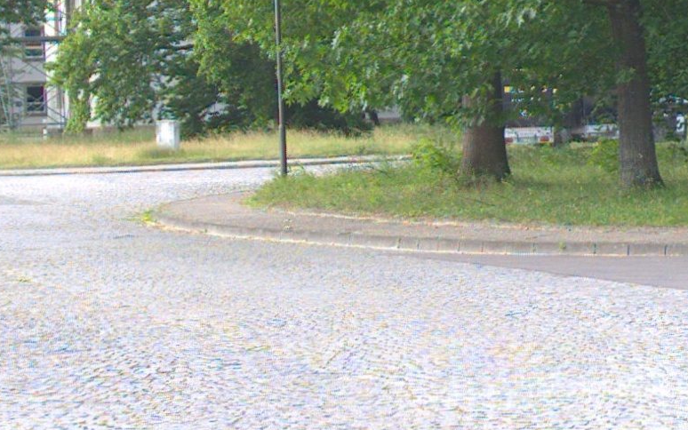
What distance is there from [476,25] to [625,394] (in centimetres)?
2052

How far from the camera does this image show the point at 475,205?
129ft

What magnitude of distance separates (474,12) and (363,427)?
23999mm

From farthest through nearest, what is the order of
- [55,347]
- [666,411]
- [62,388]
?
1. [55,347]
2. [62,388]
3. [666,411]

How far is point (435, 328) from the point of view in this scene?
20274mm

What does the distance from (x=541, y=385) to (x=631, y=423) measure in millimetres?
2205

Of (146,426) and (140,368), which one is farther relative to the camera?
(140,368)

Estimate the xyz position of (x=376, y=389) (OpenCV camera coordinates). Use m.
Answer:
(0.17, 0.94, 16.42)

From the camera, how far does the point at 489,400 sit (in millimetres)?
15641

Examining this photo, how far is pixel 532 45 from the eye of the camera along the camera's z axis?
40.2 m

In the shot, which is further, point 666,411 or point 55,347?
point 55,347

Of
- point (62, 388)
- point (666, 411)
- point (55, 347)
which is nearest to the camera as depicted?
point (666, 411)

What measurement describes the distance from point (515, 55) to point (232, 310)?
14.2m

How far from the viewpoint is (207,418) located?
50.6 ft

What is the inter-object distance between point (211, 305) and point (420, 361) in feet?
20.1

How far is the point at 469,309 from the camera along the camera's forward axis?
2203 centimetres

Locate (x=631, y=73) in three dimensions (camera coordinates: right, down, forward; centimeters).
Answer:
(411, -201, 4340)

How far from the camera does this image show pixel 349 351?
1877 centimetres

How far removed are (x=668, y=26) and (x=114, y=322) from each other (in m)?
16.5

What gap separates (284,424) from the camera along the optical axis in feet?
48.7

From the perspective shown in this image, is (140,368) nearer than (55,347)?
Yes

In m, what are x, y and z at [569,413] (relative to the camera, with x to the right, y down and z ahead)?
(1.09, 0.95, 14.64)

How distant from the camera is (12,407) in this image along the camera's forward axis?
54.5 feet
